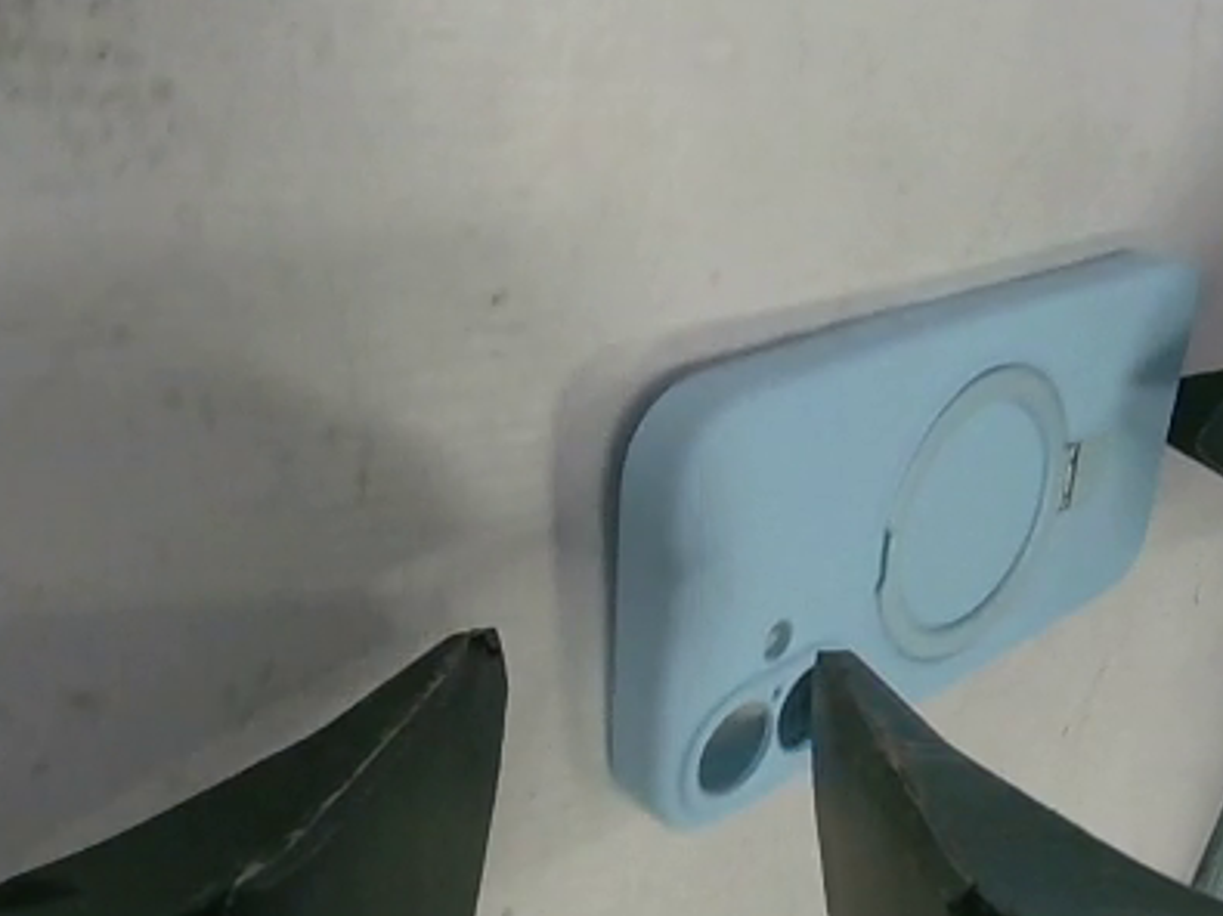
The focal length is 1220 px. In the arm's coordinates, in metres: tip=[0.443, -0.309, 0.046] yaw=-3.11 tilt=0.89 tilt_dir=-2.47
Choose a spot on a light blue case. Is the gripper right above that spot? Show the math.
Light blue case: at (902, 487)
Where the gripper would land: (518, 598)
Offset right in the image ≈ 0.067 m
Offset up in the image ≈ 0.003 m
Image right, in the arm's axes = (cos(yaw), sin(yaw)) = (cos(-3.11), sin(-3.11)) = (-1.000, -0.032)
Image up, in the arm's axes = (-sin(yaw), cos(yaw)) = (0.032, -1.000)
Move = offset right × image right + offset up × image up = 0.067 × (-1.000, -0.032) + 0.003 × (0.032, -1.000) = (-0.067, -0.005) m
Target = tip + move = (0.443, -0.309) + (-0.067, -0.005) = (0.376, -0.314) m
Length of the move = √((-0.067)² + (-0.005)²) = 0.067 m
Lined up (within 0.02 m)? 0.067 ≥ 0.02, so no
